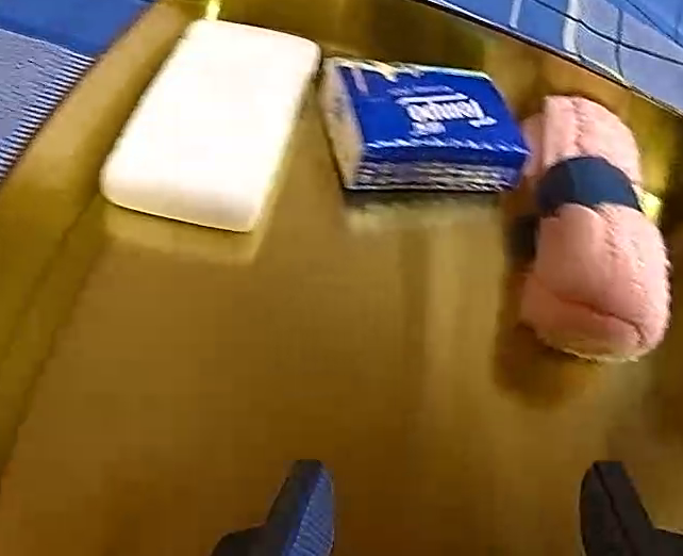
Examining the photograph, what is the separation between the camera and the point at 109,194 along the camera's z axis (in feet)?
0.720

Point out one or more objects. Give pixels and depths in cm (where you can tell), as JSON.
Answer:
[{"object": "gold tray", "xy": [67, 324], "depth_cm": 19.4}, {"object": "white soft pack", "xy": [211, 127], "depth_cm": 23.3}, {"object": "blue tissue packet", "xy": [422, 127], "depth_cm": 23.4}, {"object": "blue band", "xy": [587, 184]}]

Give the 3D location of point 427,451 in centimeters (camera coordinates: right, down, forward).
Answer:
(2.6, 5.4, 19.8)

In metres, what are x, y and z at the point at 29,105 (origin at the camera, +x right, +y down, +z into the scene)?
(-0.134, -0.071, 0.247)

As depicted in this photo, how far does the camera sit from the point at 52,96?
0.831 feet

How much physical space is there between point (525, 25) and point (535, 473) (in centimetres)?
29.2

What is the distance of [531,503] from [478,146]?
131 mm

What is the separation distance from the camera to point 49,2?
0.286 metres

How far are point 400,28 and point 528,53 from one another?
0.058 meters

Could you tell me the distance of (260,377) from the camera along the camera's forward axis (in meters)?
0.200

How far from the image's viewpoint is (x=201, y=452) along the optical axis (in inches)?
7.17

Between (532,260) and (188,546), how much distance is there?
16.9 cm

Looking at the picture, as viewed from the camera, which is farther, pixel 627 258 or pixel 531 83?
pixel 531 83

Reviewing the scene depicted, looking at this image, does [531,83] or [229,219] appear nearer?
[229,219]

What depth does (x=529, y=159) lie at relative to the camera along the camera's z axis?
257mm

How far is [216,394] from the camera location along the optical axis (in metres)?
0.193

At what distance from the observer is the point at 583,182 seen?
0.778 ft

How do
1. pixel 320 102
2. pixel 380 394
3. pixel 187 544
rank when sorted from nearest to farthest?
pixel 187 544, pixel 380 394, pixel 320 102
